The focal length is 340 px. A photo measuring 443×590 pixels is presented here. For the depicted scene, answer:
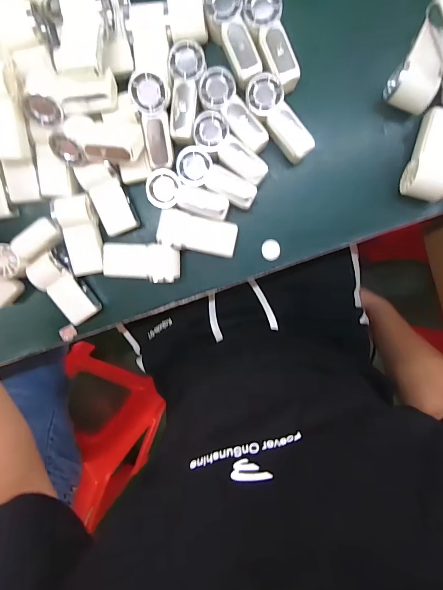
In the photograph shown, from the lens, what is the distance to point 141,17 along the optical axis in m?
0.355

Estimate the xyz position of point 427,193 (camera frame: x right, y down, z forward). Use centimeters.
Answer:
(22.3, -11.0, 36.8)

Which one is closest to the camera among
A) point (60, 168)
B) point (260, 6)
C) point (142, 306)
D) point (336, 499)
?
point (336, 499)

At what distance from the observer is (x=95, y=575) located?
28.2cm

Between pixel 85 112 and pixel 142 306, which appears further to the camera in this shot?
pixel 142 306

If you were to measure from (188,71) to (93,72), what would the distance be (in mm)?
96

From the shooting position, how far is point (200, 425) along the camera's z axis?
380 millimetres

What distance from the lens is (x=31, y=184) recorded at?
0.406 meters

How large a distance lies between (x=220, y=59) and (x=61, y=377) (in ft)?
2.220

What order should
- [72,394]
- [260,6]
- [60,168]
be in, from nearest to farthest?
[260,6]
[60,168]
[72,394]

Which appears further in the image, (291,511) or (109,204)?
(109,204)

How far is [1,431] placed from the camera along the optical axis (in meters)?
0.362

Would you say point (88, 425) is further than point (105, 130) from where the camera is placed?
Yes

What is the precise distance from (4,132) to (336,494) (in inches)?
18.68

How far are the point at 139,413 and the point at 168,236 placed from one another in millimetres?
719

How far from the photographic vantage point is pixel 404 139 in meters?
0.394

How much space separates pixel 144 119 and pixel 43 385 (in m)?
0.567

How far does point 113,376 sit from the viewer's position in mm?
1072

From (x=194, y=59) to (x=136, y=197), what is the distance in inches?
6.35

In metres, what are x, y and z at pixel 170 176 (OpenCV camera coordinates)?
(-0.057, -0.132, 0.379)

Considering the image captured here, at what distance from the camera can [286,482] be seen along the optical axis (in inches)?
11.15

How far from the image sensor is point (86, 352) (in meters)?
1.120

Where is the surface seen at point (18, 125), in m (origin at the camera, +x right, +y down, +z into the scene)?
(-0.218, -0.183, 0.366)
